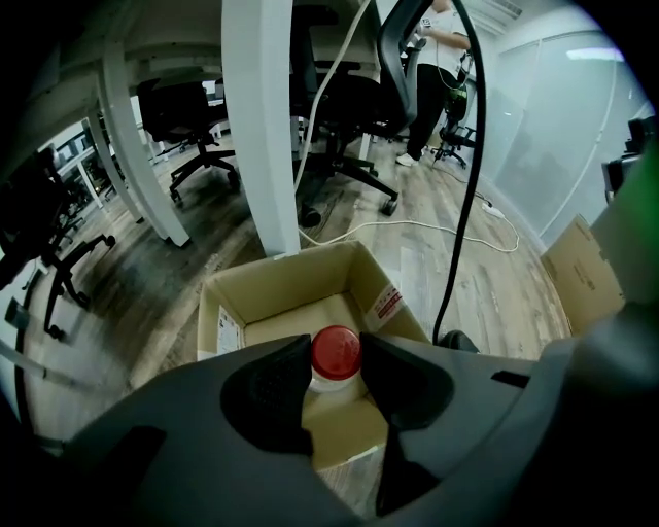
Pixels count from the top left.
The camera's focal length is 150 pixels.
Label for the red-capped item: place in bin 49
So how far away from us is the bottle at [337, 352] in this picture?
90 millimetres.
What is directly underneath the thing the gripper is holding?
An open cardboard box
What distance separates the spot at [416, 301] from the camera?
389 millimetres.
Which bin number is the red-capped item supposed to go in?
The red-capped item should go in bin 49.
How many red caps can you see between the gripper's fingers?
Just one
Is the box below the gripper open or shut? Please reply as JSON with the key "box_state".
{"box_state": "open"}
